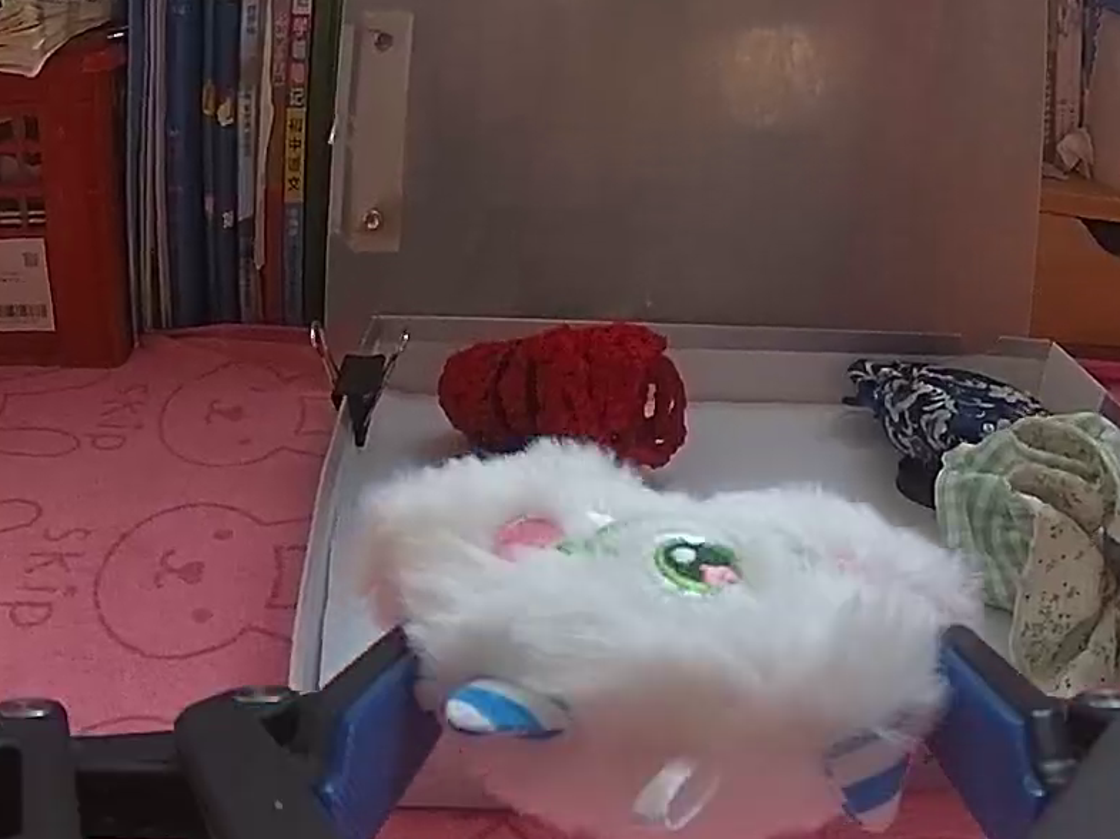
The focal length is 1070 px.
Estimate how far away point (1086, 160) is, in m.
0.56
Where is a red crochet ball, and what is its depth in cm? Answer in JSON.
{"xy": [604, 383], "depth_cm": 35.0}
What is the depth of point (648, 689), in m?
0.12
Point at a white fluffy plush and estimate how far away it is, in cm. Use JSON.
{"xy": [652, 672], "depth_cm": 11.8}
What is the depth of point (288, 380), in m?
0.42
